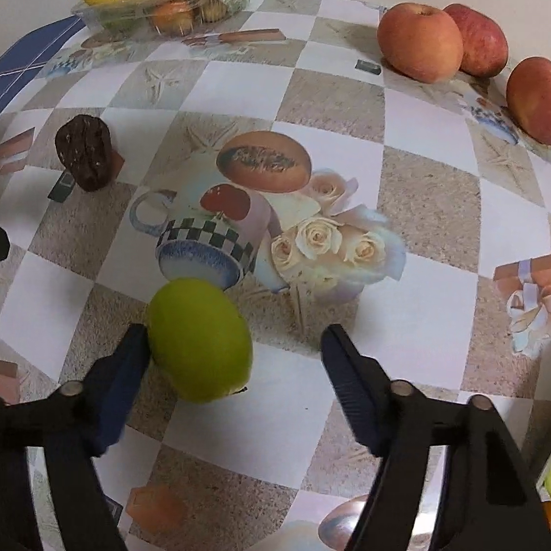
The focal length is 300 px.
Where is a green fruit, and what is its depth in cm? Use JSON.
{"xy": [198, 335], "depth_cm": 10.2}
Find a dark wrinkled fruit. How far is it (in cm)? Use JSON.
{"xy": [83, 145], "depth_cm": 16.0}
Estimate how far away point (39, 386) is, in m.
0.134
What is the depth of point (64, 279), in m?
0.157
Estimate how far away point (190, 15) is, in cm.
22.4
